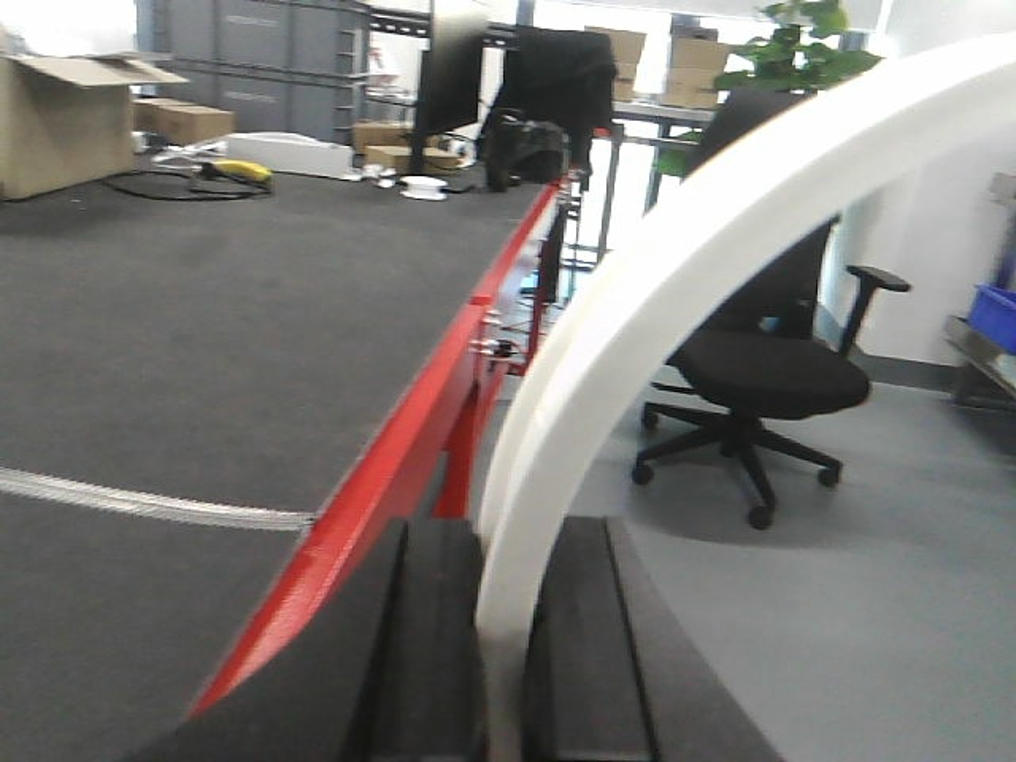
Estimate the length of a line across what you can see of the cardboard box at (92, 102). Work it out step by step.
Physical size ≈ 24.1 cm
Edges: (92, 57), (92, 178)
Apparent size = 178 − 57 = 121 px
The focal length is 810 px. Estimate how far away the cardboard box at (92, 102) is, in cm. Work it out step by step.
Depth = focal length × physical size / apparent size = 810 × 24.1 / 121 = 161.3 cm
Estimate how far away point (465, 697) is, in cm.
8.0
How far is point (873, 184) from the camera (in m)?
0.087
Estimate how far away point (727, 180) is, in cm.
9.1
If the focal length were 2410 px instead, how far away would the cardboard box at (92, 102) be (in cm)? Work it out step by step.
Depth = focal length × physical size / apparent size = 2410 × 24.1 / 121 = 480.0 cm
